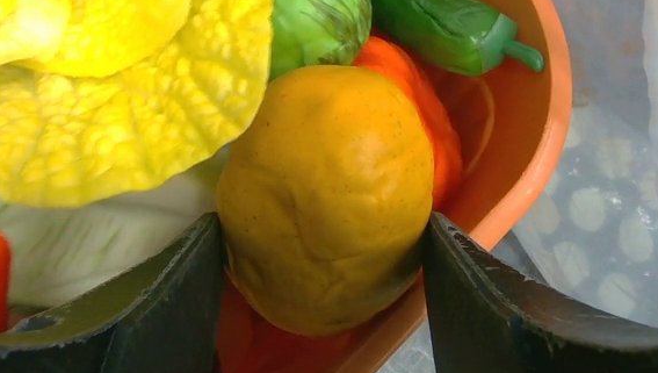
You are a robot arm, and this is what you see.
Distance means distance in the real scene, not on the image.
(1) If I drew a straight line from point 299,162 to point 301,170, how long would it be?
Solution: around 2 millimetres
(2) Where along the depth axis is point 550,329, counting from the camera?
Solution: around 68 millimetres
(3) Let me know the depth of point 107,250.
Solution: around 148 millimetres
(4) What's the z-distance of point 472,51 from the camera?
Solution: around 184 millimetres
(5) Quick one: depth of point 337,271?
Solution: around 120 millimetres
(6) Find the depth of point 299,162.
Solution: around 112 millimetres
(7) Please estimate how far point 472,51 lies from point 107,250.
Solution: around 142 millimetres
